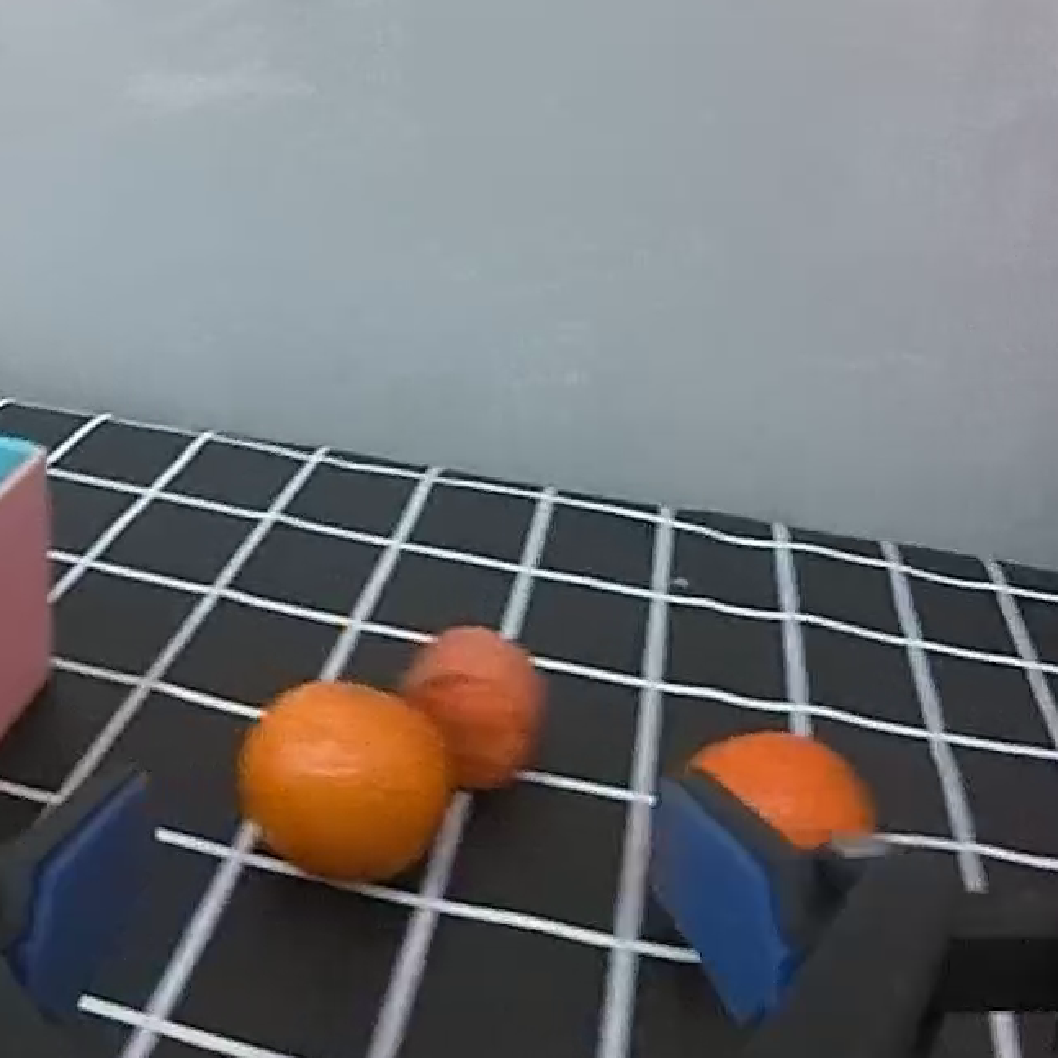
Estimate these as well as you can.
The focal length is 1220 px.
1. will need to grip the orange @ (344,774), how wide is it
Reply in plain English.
roughly 4.0 cm
